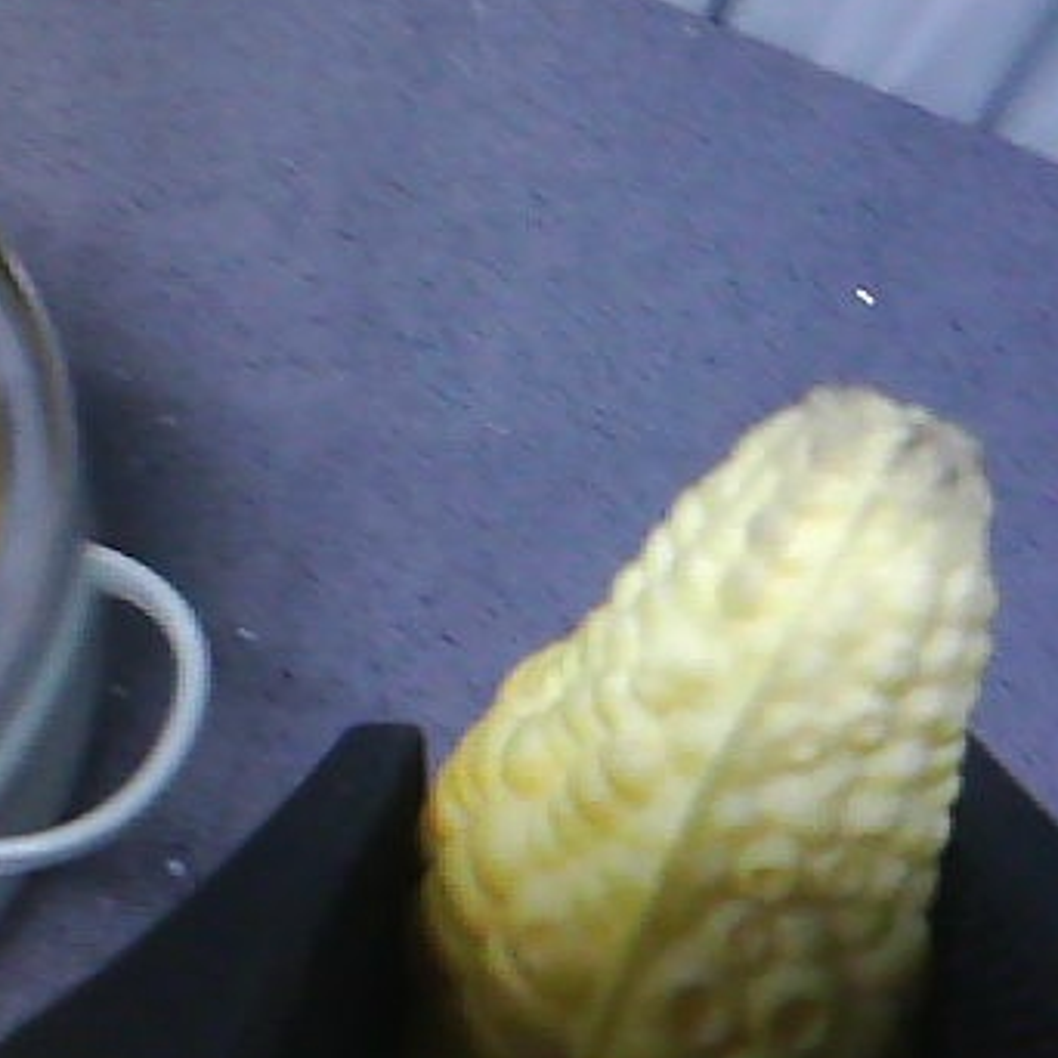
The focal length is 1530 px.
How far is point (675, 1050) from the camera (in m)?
0.10
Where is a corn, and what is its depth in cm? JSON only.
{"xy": [688, 821], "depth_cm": 9.4}
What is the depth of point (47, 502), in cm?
33.7
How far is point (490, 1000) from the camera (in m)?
0.10
